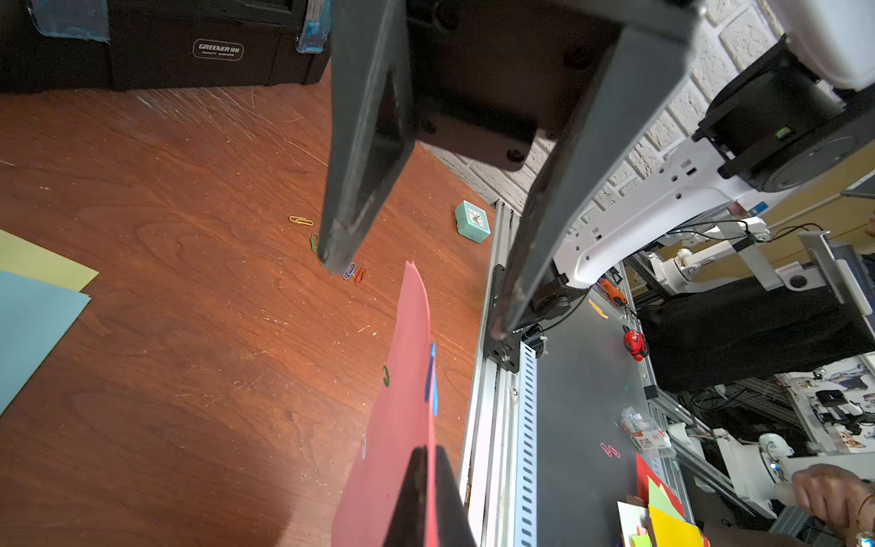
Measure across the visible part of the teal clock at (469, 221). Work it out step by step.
Actual size ~ 7.5 cm
Opposite edges: (454, 213), (490, 232)
Apparent size = sqrt((490 - 454)**2 + (232 - 213)**2) = 41 px
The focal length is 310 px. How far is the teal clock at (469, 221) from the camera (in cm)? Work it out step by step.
Depth = focal length * actual size / apparent size = 310 * 7.5 / 41 = 56.7 cm
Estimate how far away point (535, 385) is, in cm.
50.1
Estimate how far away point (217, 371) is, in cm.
26.8
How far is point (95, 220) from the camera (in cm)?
26.5
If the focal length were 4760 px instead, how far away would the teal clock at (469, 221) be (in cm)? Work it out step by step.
Depth = focal length * actual size / apparent size = 4760 * 7.5 / 41 = 870.7 cm
